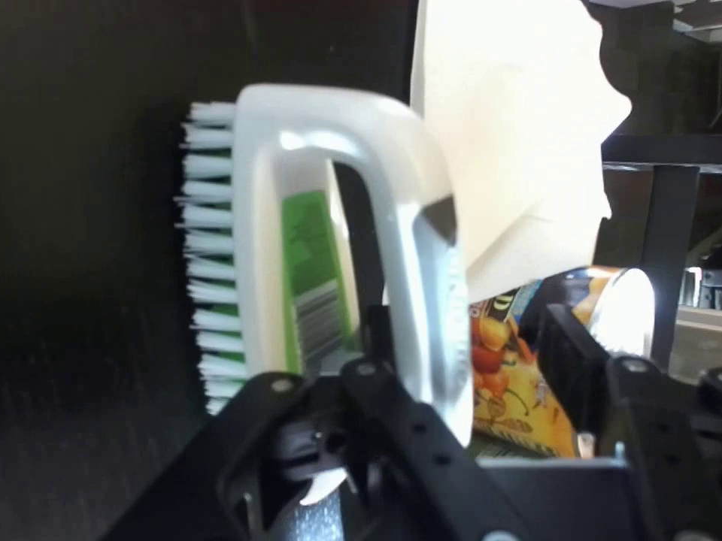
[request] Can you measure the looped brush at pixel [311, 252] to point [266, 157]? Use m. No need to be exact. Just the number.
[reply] 0.03
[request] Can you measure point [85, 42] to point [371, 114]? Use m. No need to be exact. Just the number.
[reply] 0.06
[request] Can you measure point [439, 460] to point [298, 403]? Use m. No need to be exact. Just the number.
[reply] 0.04
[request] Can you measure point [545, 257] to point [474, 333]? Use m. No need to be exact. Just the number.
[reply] 0.05
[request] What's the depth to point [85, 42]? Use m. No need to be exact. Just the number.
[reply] 0.12
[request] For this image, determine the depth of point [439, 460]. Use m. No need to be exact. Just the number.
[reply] 0.09
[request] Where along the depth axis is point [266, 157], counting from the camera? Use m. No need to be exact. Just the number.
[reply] 0.13
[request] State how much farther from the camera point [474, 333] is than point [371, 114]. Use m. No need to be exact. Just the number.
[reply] 0.11
